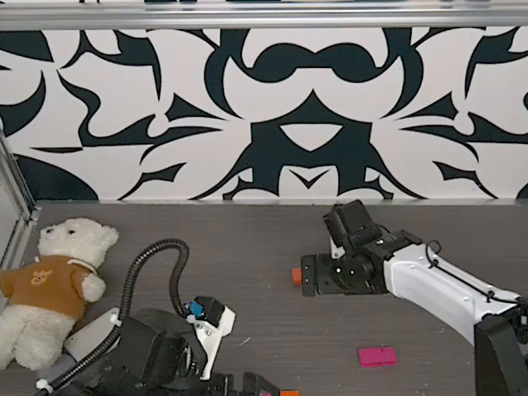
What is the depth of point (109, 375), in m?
0.577
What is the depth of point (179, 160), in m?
1.198
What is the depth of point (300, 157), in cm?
118.0
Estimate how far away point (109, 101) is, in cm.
108.7
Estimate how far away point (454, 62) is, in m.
1.035
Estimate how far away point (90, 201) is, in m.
1.264
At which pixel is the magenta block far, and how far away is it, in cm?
(368, 356), 100.0 cm
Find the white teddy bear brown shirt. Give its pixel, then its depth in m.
(46, 296), 0.996 m
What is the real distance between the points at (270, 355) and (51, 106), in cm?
60.6
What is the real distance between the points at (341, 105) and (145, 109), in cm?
35.9
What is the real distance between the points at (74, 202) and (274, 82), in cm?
50.8
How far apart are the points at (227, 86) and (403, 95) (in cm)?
32.1
